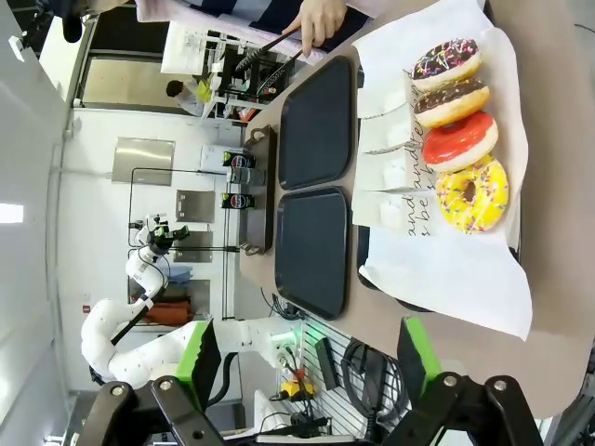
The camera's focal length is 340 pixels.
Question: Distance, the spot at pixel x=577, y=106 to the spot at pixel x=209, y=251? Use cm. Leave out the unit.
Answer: 408.0

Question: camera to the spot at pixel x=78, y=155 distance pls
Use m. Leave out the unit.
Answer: 3.459

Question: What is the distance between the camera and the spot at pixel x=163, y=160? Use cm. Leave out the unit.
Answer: 388.4

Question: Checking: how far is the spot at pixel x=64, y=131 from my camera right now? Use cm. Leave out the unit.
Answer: 331.9

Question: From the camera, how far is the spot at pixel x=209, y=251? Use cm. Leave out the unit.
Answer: 406.0

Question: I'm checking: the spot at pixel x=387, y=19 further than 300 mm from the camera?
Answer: Yes

